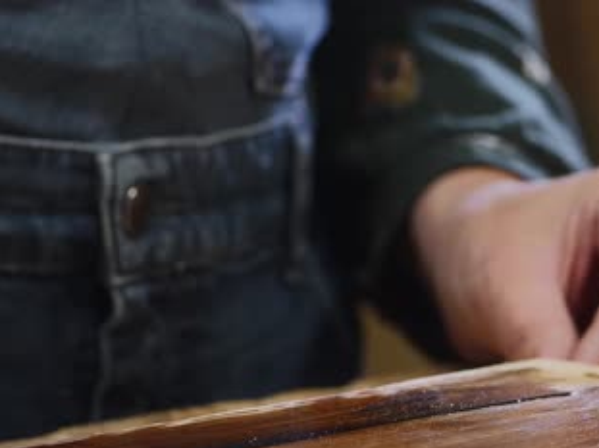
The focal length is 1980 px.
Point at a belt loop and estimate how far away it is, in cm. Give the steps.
Position in the image: (299, 195)
Edge pixels: (295, 281), (303, 102)
Apparent size = √((303 − 295)² + (281 − 102)²) = 179 px
Physical size ≈ 5.3 cm
Distance from the camera = focal length × physical size / apparent size = 1980 × 5.3 / 179 = 58.6 cm
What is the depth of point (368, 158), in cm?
60.2
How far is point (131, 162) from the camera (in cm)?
52.2
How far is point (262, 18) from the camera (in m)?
0.552
